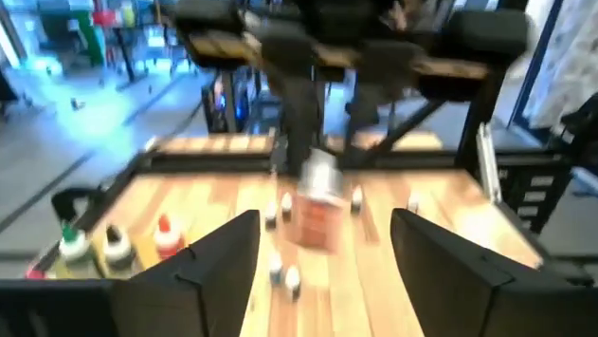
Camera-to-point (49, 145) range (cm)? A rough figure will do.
Roughly 280 cm.

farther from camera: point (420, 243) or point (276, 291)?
Point (276, 291).

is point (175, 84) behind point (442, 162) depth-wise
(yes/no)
Yes.

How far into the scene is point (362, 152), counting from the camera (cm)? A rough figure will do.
Roughly 68 cm.

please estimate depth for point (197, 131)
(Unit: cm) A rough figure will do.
Roughly 289 cm.

